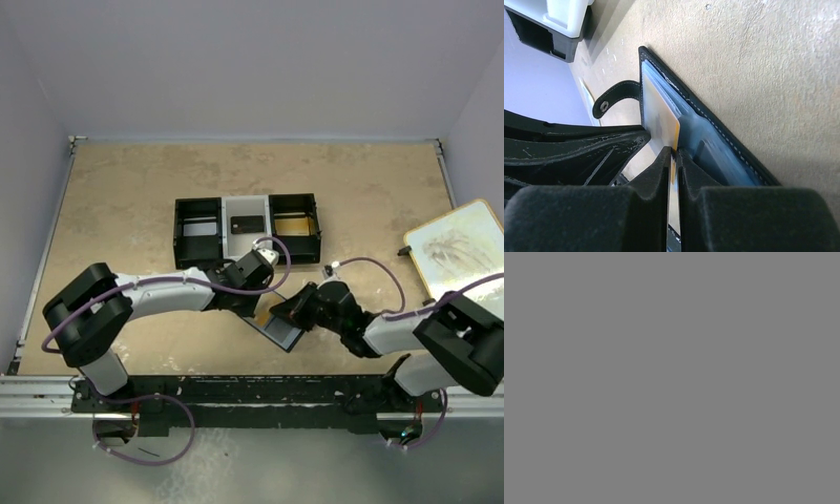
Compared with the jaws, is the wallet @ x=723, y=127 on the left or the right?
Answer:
Right.
